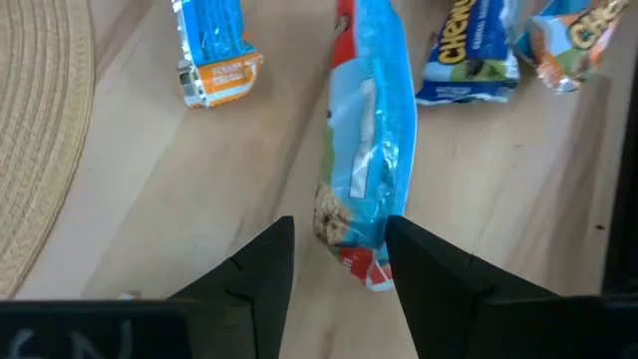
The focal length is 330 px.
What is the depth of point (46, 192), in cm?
13.0
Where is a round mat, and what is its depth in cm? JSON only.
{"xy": [40, 120], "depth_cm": 13.8}
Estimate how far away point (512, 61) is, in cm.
12.8
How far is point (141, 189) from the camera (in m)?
0.133
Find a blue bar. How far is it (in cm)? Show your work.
Position in the image: (367, 150)
Endpoints: (324, 138), (414, 149)
Size in the image = √((414 - 324)² + (149 - 138)²) = 91 px
True size ≈ 3.4 cm
Distance = focal length · true size / size in the image = 330 · 3.4 / 91 = 12.3 cm
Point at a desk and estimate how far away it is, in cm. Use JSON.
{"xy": [130, 199], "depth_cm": 13.1}
